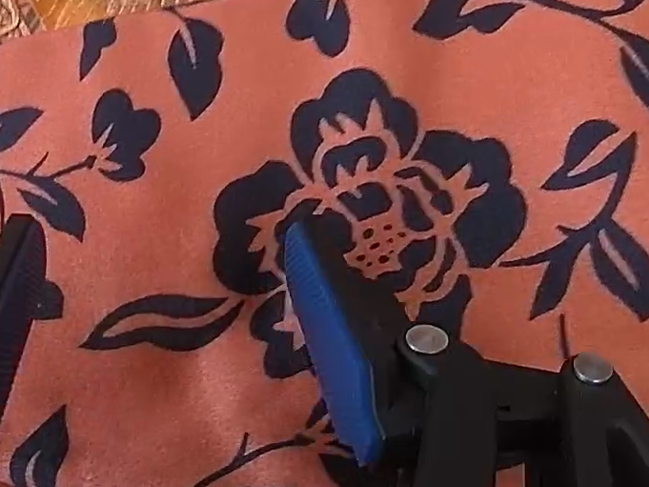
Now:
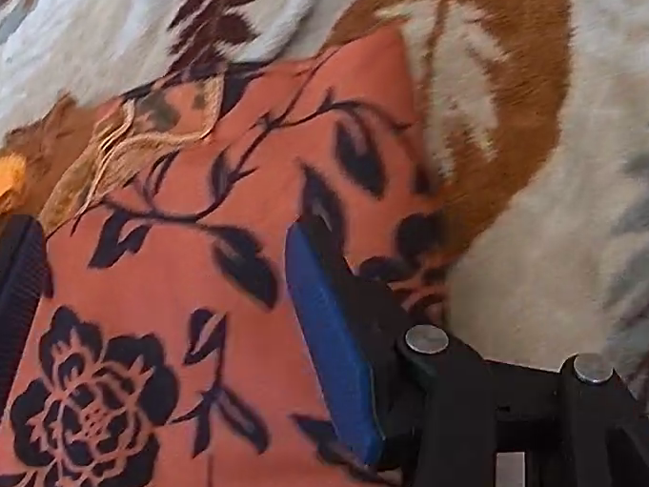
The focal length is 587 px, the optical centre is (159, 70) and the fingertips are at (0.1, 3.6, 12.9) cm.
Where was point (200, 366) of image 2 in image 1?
[576, 194]
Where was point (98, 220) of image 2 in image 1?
out of view
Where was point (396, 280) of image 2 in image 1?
out of view
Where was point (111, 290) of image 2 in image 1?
[443, 69]
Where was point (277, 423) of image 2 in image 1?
out of view
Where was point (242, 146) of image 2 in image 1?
out of view
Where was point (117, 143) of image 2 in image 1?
out of view
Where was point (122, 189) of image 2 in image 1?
out of view
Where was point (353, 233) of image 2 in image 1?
out of view
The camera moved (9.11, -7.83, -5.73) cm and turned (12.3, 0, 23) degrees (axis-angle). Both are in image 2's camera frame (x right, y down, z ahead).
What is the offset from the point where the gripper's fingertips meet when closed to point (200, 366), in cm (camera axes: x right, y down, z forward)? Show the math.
In image 1: (576, 194)
Lens distortion: too large to triangulate
Depth ≈ 16.0 cm
Right of the camera ≈ 1.2 cm
Down from the camera ≈ 8.9 cm
From the fingertips = (right, down, depth) − fingertips = (1.2, 8.9, 16.0) − (0.1, 3.6, 12.9) = (1.1, 5.3, 3.1) cm
Between the fingers? no
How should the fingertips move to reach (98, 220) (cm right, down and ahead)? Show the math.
In image 1: out of view, so can't triangulate
Depth ≈ 21.5 cm
Right of the camera = (x − centre x) × depth ÷ focal length = (98 − 159) × 21.5 ÷ 587 = -2.2 cm
Down from the camera = (y − centre y) × depth ÷ focal length = (220 − 70) × 21.5 ÷ 587 = 5.5 cm
From the fingertips = (right, down, depth) − fingertips = (-2.2, 5.5, 21.5) − (0.1, 3.6, 12.9) = (-2.3, 1.9, 8.6) cm
Between the fingers? no
